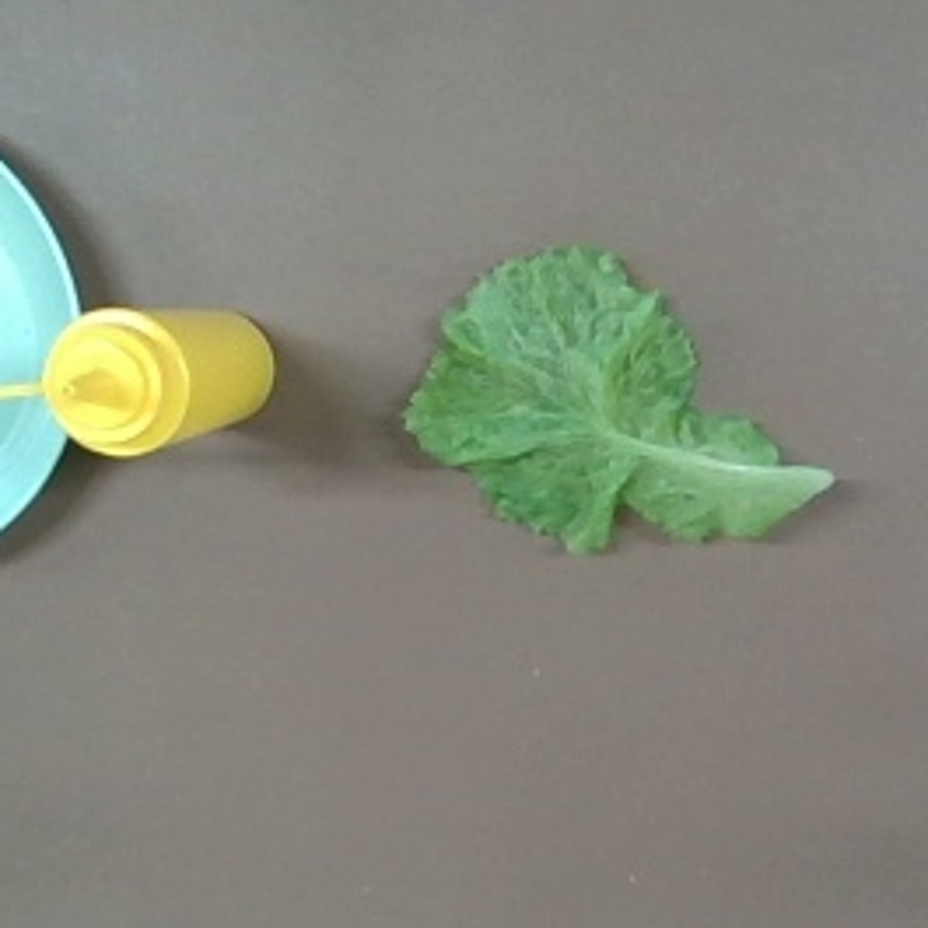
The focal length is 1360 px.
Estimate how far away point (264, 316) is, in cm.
57.4
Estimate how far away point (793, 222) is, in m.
0.56
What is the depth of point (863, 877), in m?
0.62
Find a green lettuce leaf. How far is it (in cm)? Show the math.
Pixel: (558, 383)
Edges: (470, 296), (698, 538)
Apparent span = sqrt((698 - 470)^2 + (538 - 296)^2) = 332 px
Physical span ≈ 13.9 cm
Distance from the camera = focal length * physical span / apparent span = 1360 * 13.9 / 332 = 56.9 cm
